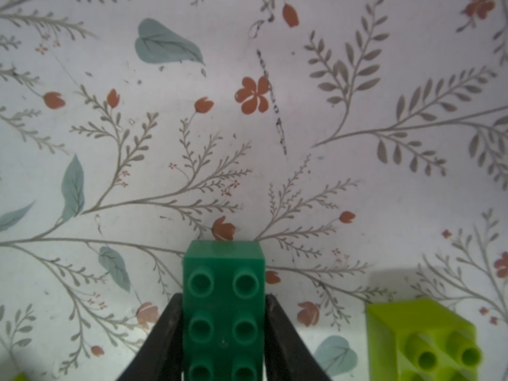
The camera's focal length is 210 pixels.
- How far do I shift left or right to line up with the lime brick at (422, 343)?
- About 7.7 cm right, I think.
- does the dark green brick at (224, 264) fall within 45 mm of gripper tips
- yes
